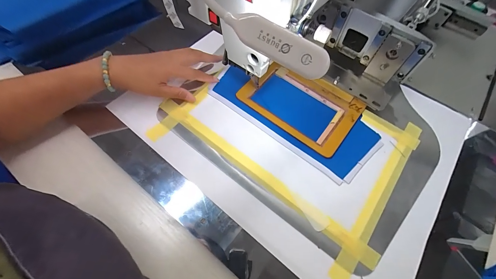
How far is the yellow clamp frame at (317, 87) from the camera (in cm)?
40.8
